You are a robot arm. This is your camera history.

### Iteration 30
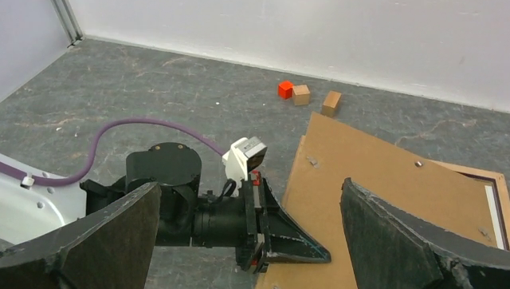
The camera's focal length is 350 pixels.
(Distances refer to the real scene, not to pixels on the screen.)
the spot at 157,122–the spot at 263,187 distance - 365 mm
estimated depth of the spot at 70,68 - 839 mm

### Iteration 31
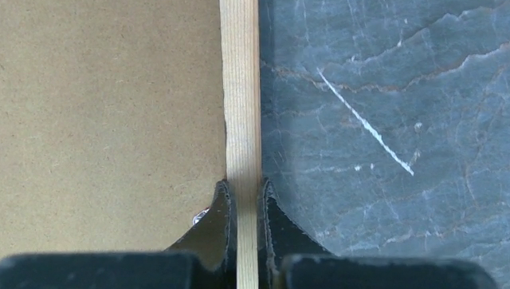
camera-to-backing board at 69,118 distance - 151 mm
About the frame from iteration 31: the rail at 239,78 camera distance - 152 mm
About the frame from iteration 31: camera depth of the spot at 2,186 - 154 mm
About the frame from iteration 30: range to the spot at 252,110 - 709 mm
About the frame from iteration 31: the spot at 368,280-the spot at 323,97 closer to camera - the spot at 368,280
